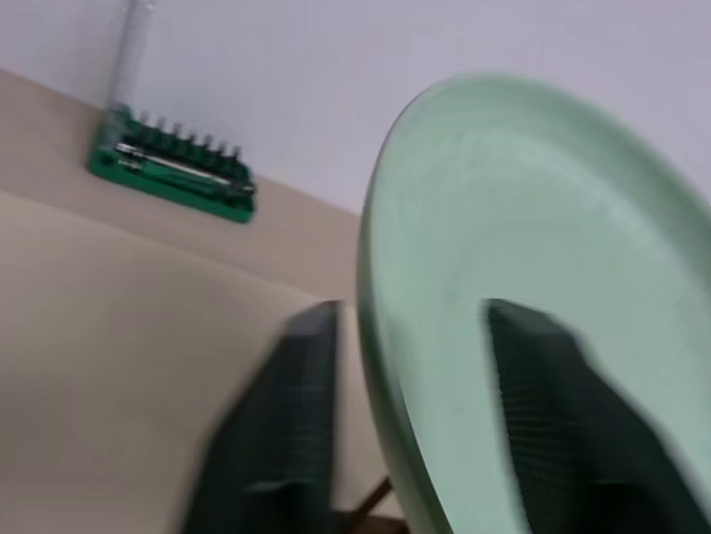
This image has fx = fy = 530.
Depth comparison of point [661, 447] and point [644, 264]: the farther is point [644, 264].
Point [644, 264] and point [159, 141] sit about 43 cm from each other.
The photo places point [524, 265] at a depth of 17 cm.
